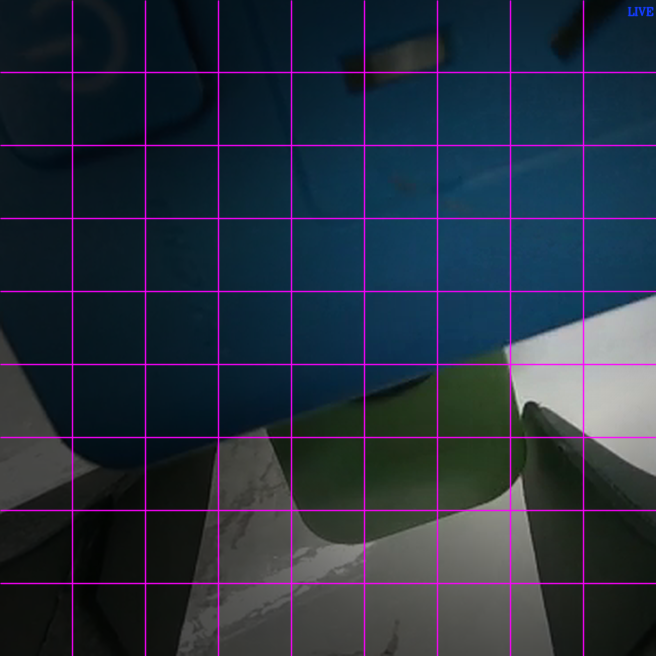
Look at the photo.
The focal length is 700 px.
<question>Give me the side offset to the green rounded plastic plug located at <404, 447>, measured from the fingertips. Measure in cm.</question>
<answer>right by 0.8 centimetres</answer>
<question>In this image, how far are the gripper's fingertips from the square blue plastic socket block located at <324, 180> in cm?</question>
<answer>10.6 centimetres</answer>
